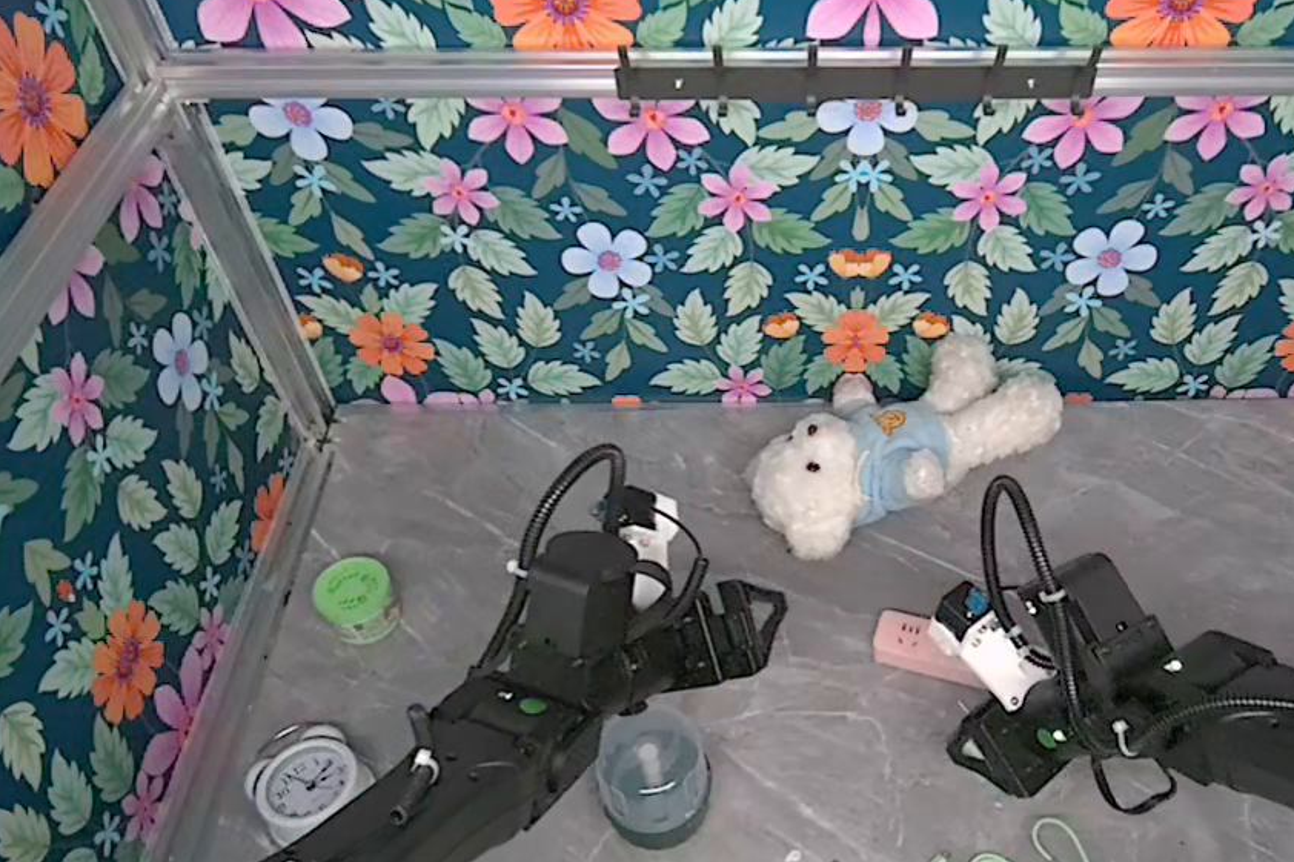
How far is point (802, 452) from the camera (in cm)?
106.4
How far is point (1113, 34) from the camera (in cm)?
94.4
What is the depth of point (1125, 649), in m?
0.698
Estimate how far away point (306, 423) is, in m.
1.245
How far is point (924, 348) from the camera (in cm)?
120.1
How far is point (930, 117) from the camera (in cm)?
100.7
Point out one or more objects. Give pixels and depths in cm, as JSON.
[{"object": "green round container", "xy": [354, 593], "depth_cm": 102.0}, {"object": "white teddy bear toy", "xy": [816, 477], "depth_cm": 106.1}]
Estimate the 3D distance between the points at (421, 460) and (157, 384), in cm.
26.0
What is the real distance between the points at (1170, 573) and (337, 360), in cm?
89.9
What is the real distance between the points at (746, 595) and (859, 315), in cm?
48.9
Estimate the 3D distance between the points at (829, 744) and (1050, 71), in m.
0.599
